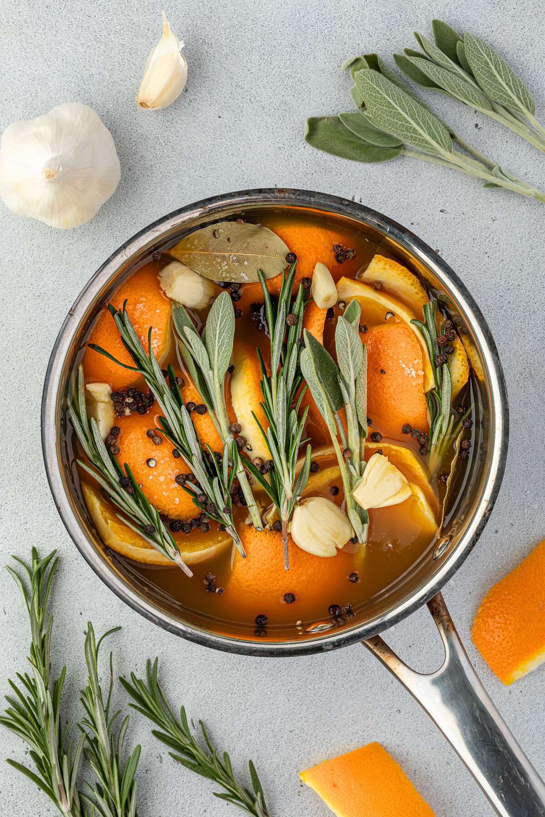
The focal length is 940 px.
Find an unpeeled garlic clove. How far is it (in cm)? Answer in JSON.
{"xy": [163, 72], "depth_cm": 42.4}
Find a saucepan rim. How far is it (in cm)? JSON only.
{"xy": [211, 211], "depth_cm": 38.9}
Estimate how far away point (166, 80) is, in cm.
42.4
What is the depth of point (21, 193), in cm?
42.4
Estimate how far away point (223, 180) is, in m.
0.440
